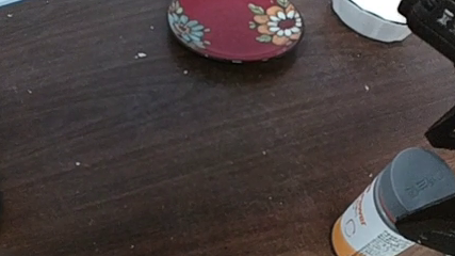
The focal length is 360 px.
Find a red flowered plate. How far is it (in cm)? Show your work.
Position in the image: (236, 19)
Edge pixels: (167, 21), (303, 21)
Apparent size = 303 - 167 = 136 px
True size ≈ 15.8 cm
Distance from the camera = focal length · true size / apparent size = 360 · 15.8 / 136 = 41.8 cm
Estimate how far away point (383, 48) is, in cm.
43.1
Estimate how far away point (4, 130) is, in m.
0.30
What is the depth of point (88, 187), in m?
0.28
